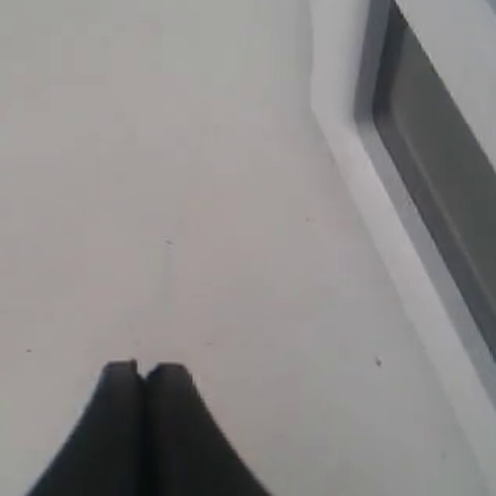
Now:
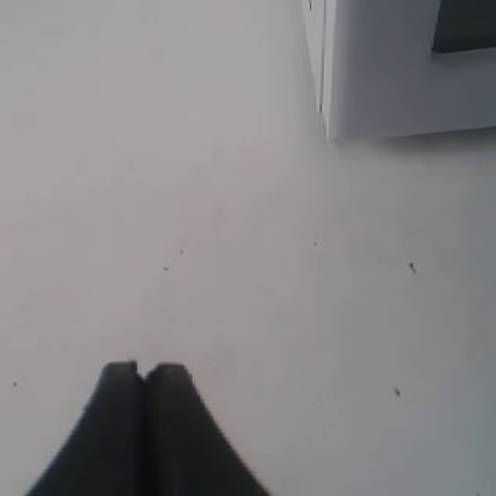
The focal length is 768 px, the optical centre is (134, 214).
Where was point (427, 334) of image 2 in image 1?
[411, 307]
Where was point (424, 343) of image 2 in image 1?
[407, 316]
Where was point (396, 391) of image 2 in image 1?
[380, 361]
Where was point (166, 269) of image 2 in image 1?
[170, 242]
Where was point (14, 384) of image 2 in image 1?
[33, 352]
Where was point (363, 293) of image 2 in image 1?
[354, 267]
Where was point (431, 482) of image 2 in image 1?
[407, 445]
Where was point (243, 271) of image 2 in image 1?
[242, 245]
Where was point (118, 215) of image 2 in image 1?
[124, 187]
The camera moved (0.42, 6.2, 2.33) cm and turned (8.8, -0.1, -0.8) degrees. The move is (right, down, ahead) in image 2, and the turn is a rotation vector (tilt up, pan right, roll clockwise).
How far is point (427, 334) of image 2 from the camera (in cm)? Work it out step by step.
In image 1: (411, 307)
Lens distortion: small
Without the rotation = (411, 307) rotated by (-8.8, 0.1, 0.8) degrees = (419, 434)
Disparity in y = 434 - 334 = 100 px
Pixels from centre = 434 - 214 = 220 px
Depth = (focal length * move down - pixels from centre * move ahead) / disparity = (768 * 6.2 - 220 * 2.33) / 100 = (4761.6 - 512.6) / 100 = 4249 / 100 = 42.5 cm
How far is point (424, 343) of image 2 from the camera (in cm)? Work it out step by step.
In image 1: (407, 316)
Lens distortion: small
Without the rotation = (407, 316) rotated by (-8.8, 0.1, 0.8) degrees = (415, 444)
Disparity in y = 444 - 343 = 101 px
Pixels from centre = 444 - 214 = 230 px
Depth = (focal length * move down - pixels from centre * move ahead) / disparity = (768 * 6.2 - 230 * 2.33) / 101 = (4761.6 - 535.9) / 101 = 4225.7 / 101 = 41.8 cm
